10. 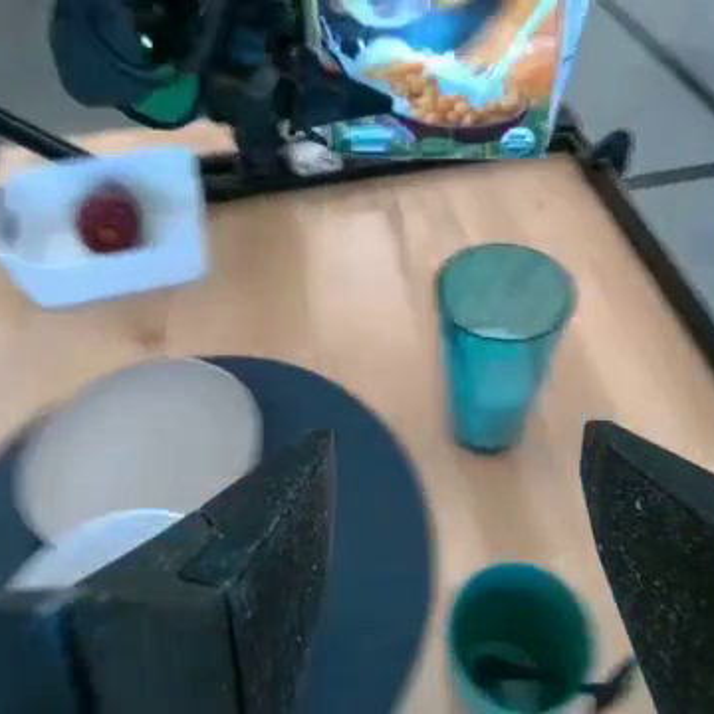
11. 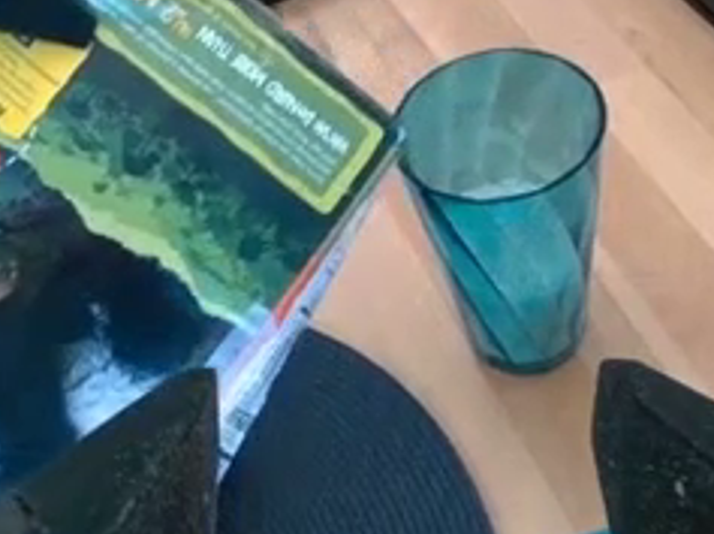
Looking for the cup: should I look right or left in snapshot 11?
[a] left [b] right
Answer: b
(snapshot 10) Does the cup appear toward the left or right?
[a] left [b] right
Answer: b
